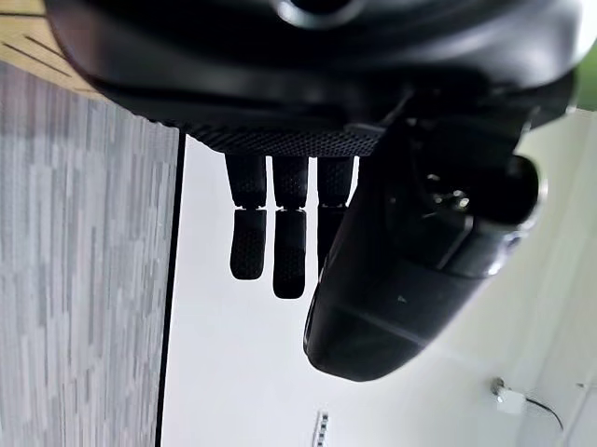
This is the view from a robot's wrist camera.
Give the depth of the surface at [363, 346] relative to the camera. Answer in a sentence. The distance between the lens and the surface at [363, 346] is 7.3cm.
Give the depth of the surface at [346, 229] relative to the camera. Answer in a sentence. The distance between the lens and the surface at [346, 229] is 6.7cm.
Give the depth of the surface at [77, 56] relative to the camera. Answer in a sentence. The distance between the lens and the surface at [77, 56] is 4.7cm.
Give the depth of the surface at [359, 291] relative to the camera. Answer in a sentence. The distance between the lens and the surface at [359, 291] is 6.5cm.
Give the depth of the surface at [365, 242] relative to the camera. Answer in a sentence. The distance between the lens and the surface at [365, 242] is 6.2cm.
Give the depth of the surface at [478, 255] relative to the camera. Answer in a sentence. The distance between the lens and the surface at [478, 255] is 5.5cm.
